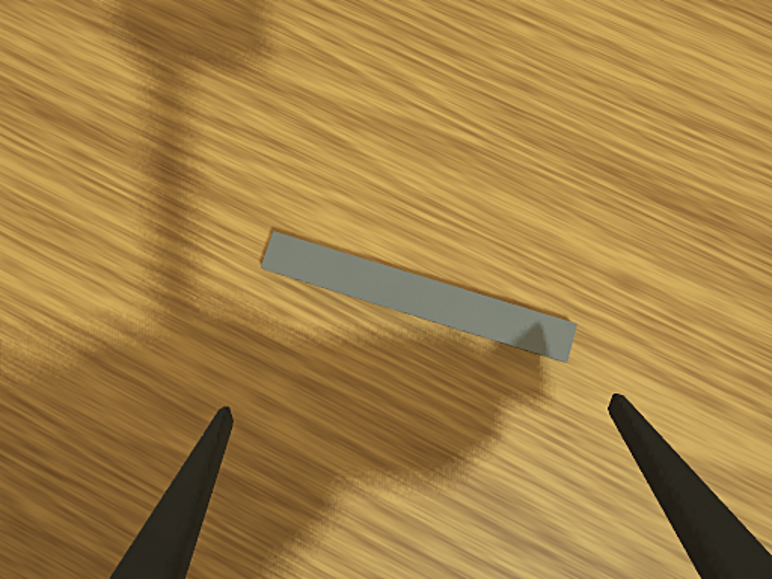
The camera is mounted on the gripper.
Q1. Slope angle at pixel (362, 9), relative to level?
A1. approximately 0 deg

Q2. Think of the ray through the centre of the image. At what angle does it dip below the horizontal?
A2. approximately 82 deg

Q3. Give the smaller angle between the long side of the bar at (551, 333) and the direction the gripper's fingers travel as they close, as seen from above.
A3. approximately 19 deg

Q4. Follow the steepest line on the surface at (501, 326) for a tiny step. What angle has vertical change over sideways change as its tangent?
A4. approximately 0 deg

